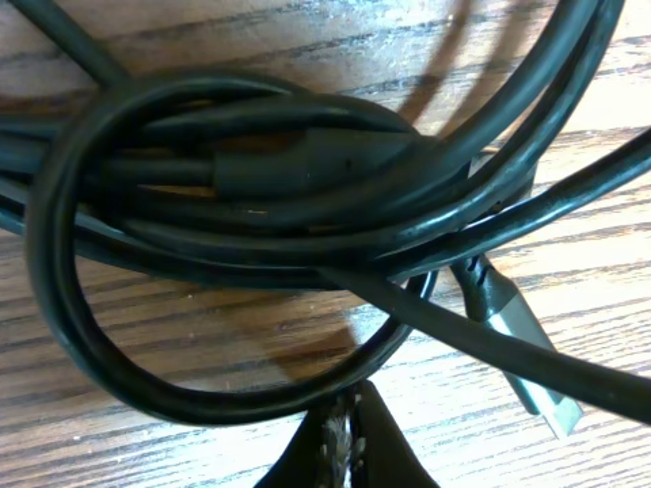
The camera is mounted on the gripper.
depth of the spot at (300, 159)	6.9 cm
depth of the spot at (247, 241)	7.1 cm
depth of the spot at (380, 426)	7.0 cm
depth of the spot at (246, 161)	6.9 cm
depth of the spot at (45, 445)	8.8 cm
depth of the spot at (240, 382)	9.0 cm
